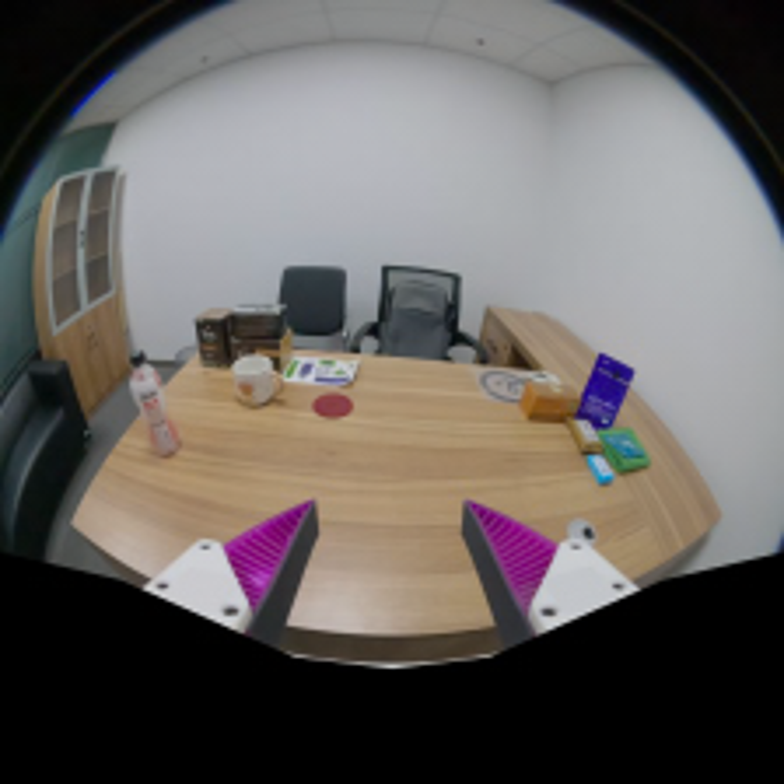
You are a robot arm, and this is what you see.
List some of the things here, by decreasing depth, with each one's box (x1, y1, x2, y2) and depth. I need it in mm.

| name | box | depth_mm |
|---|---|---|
| black office chair | [280, 266, 350, 350] | 1602 |
| black office chair | [350, 266, 486, 364] | 1437 |
| wooden cabinet | [480, 308, 539, 371] | 1369 |
| white paper booklet | [284, 357, 360, 385] | 805 |
| dark brown box | [231, 329, 290, 374] | 726 |
| dark brown box | [196, 308, 231, 368] | 693 |
| orange box | [522, 382, 581, 424] | 683 |
| dark brown box | [231, 304, 287, 340] | 682 |
| red round coaster | [312, 396, 354, 416] | 682 |
| purple box | [578, 354, 634, 427] | 662 |
| white mug | [231, 354, 284, 406] | 604 |
| green packet | [598, 427, 651, 472] | 579 |
| blue small box | [588, 455, 612, 486] | 564 |
| pink plastic bottle | [130, 354, 182, 455] | 389 |

